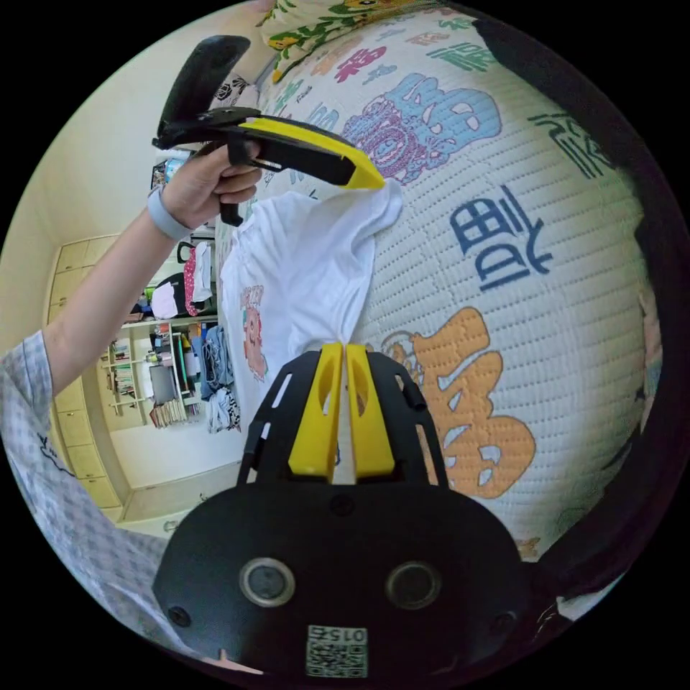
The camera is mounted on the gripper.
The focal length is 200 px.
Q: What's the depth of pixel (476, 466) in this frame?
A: Around 11.6 cm
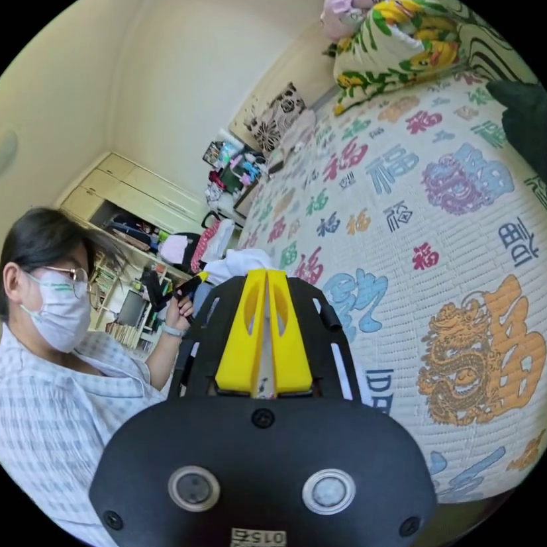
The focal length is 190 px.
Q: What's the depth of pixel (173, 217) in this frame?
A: Around 229.0 cm
